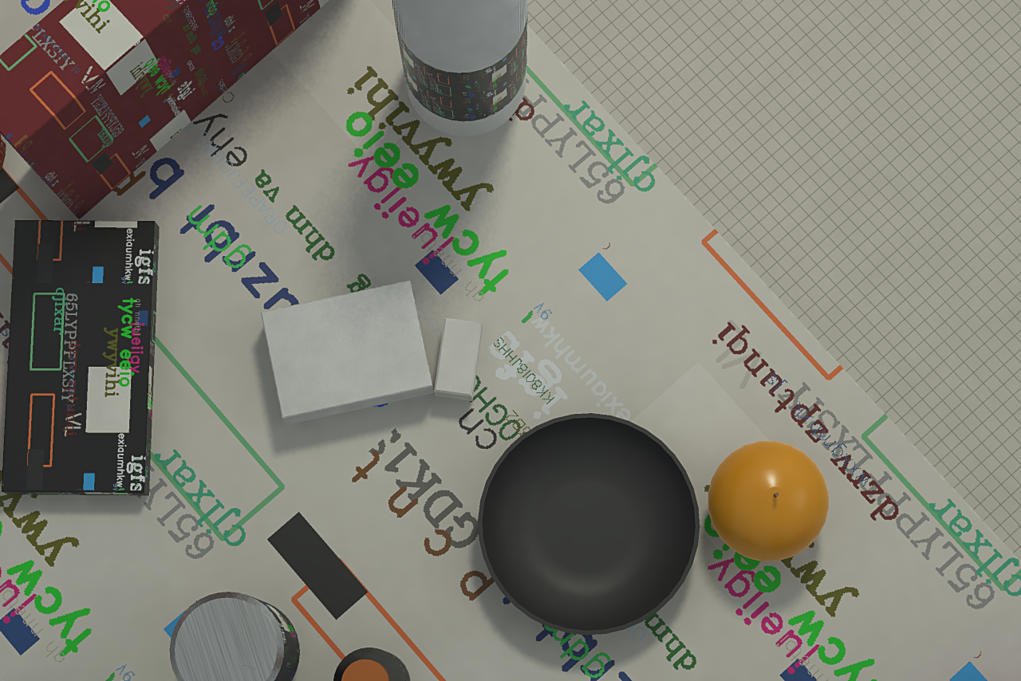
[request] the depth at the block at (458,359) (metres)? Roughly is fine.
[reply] 1.4
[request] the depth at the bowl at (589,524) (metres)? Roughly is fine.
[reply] 1.5
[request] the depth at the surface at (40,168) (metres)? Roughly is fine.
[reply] 1.4
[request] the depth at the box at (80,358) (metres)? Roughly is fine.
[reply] 1.5
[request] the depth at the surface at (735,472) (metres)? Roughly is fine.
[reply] 1.4
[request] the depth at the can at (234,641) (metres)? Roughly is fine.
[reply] 1.3
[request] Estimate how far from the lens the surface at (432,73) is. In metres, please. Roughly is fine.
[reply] 1.4
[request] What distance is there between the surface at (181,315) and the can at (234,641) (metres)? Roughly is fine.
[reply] 0.3
